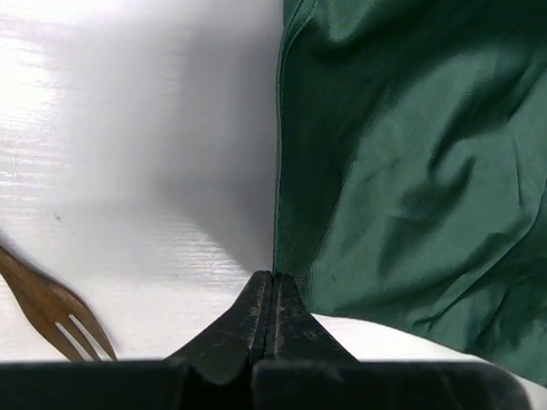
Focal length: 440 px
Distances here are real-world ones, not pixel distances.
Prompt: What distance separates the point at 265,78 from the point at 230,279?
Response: 4.2 in

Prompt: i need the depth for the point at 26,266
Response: 7.8 in

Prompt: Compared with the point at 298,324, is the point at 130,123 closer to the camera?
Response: no

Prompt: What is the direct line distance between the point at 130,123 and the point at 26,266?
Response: 3.1 in

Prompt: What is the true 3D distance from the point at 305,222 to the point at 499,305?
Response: 7.6 in

